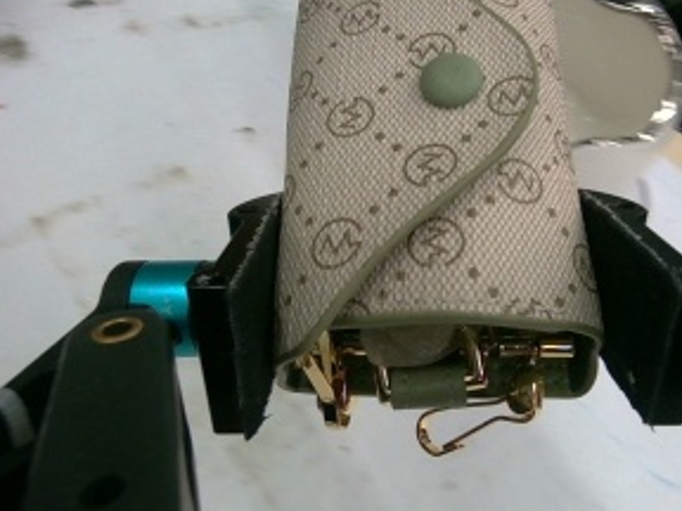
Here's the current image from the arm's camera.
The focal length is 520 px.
distance camera pixel x=41, y=81
Answer in cm.
Roughly 31.5 centimetres.
Please determine how far apart pixel x=133, y=259 and pixel x=626, y=445 are. Answer in cm.
It comes to 23.8 centimetres.
Let me know the depth of pixel x=470, y=301. Answer in cm.
Pixel x=470, y=301 sits about 8.4 centimetres away.
I want to know how far pixel x=325, y=280 is from pixel x=470, y=301. Answer in cm.
2.5 centimetres
